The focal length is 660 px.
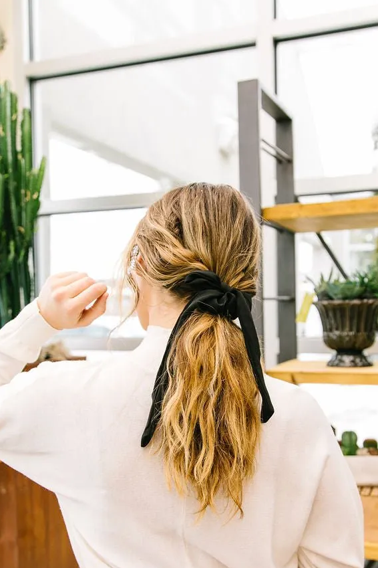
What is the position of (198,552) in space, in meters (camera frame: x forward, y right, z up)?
(0.94, 0.01, -0.39)

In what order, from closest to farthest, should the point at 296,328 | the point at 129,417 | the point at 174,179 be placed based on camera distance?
the point at 129,417, the point at 296,328, the point at 174,179

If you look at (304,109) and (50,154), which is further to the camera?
(50,154)

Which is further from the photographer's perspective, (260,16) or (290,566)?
(260,16)

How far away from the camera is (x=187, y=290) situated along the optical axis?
3.11 feet

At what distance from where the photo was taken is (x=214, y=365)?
90 centimetres

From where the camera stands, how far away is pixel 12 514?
2.27 metres

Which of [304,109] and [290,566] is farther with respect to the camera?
[304,109]

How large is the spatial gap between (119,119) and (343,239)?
1.11 meters

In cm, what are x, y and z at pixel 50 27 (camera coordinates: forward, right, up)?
(299, -61, 113)

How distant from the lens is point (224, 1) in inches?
105

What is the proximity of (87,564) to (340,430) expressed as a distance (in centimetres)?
159

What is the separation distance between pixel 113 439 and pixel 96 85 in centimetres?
227

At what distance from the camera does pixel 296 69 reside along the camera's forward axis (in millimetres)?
2541

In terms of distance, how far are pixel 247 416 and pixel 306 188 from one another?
1.69 metres

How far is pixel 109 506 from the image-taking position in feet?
3.03

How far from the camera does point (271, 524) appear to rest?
3.10 feet

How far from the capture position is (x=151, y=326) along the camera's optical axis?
1.01m

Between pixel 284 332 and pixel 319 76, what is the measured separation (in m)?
1.02

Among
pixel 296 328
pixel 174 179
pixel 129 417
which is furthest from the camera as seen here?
pixel 174 179

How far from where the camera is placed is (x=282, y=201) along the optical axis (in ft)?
7.08

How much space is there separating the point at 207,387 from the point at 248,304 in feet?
0.47

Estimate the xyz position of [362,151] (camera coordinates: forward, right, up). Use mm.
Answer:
(2420, 634, 481)
